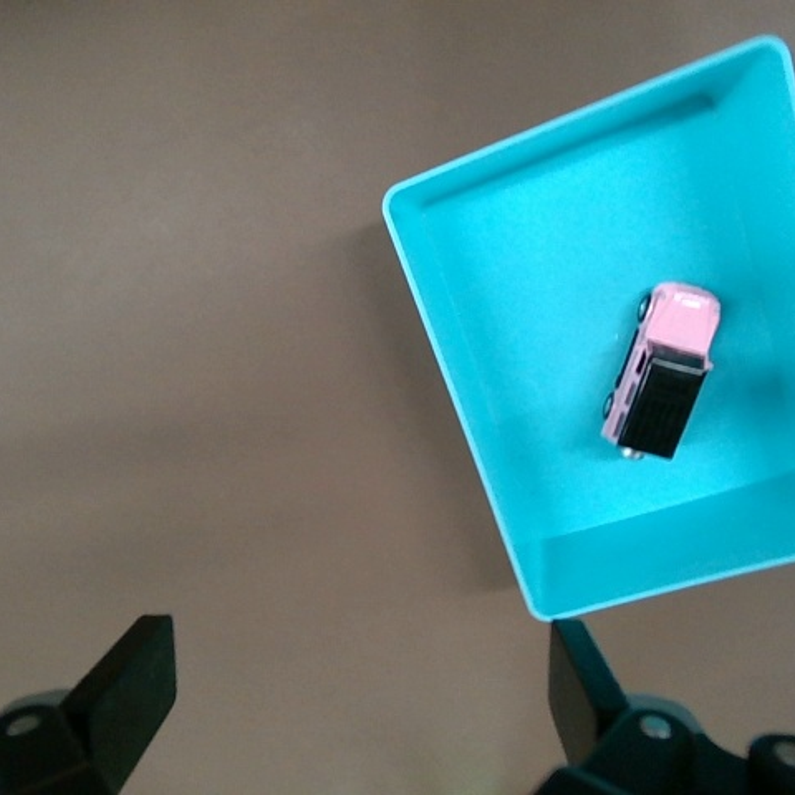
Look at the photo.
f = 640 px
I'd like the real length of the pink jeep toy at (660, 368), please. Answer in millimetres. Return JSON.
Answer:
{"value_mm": 130}
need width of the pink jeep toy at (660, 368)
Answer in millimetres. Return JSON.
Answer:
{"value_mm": 58}
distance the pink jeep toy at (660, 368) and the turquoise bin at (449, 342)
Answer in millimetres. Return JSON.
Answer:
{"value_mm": 148}
